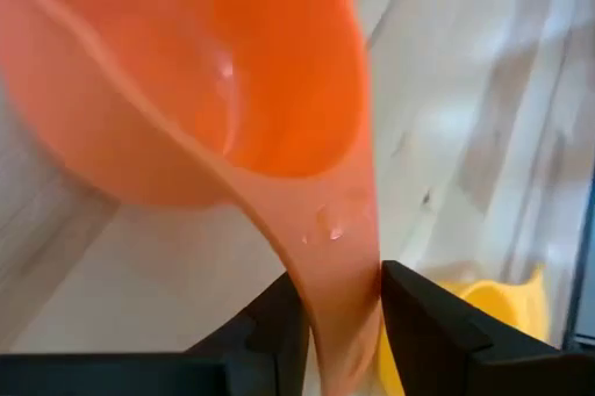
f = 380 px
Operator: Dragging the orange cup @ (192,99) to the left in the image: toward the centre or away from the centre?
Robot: away from the centre
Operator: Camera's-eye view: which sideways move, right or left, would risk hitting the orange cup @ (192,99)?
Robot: left
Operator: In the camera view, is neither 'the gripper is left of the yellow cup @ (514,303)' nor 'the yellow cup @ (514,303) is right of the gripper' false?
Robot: yes
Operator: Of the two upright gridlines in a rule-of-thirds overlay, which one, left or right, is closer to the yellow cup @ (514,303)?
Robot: right
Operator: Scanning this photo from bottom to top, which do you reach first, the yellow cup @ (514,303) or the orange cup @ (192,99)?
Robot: the yellow cup
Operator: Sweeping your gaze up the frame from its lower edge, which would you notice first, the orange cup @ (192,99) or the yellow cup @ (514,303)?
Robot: the yellow cup
